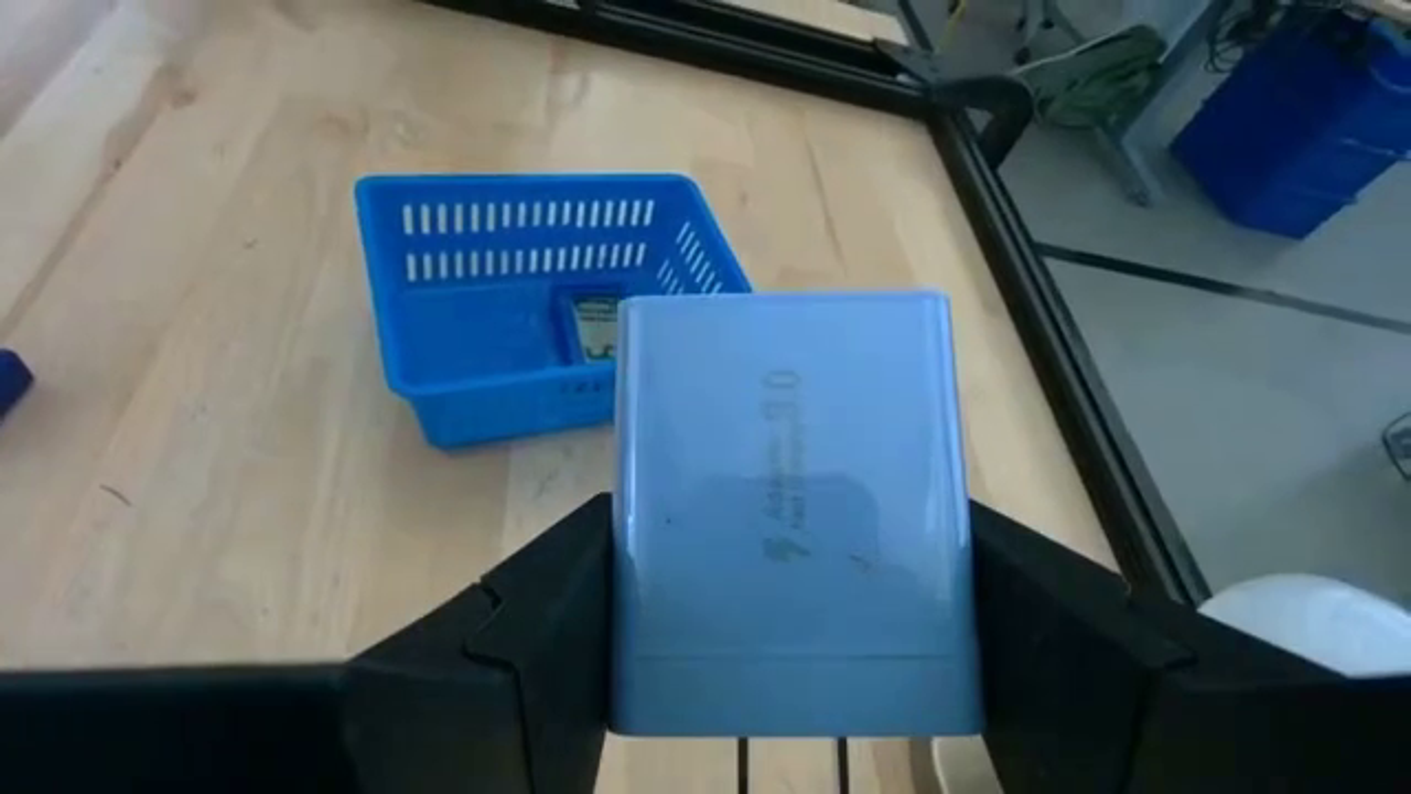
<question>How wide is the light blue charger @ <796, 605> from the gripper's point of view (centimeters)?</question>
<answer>4 cm</answer>
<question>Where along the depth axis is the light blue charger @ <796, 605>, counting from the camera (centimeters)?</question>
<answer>8 cm</answer>
